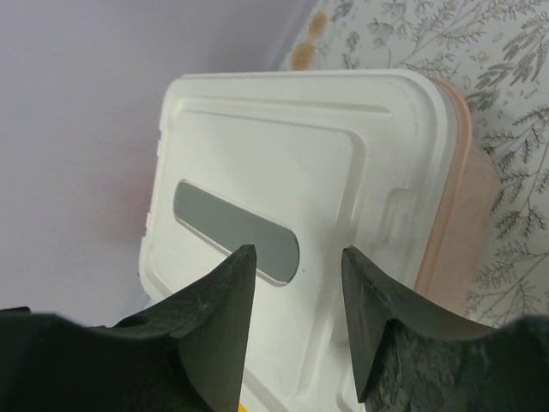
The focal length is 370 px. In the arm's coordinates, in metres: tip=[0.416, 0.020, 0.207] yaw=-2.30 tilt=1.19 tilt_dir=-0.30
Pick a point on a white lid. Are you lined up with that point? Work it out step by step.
White lid: at (318, 148)
Going straight down, the gripper lands at: (485, 256)
Offset right in the image ≈ -0.026 m
Offset up in the image ≈ 0.059 m
Image right, in the arm's axes = (cos(yaw), sin(yaw)) = (cos(-2.30), sin(-2.30)) = (-0.666, -0.746)
Image up, in the arm's axes = (-sin(yaw), cos(yaw)) = (0.746, -0.666)
Move = offset right × image right + offset up × image up = -0.026 × (-0.666, -0.746) + 0.059 × (0.746, -0.666) = (0.061, -0.020) m
Target = tip + move = (0.416, 0.020) + (0.061, -0.020) = (0.477, 0.000) m
Length of the move = √(0.061² + (-0.020)²) = 0.064 m
Lined up (within 0.02 m)? 0.064 ≥ 0.02, so no
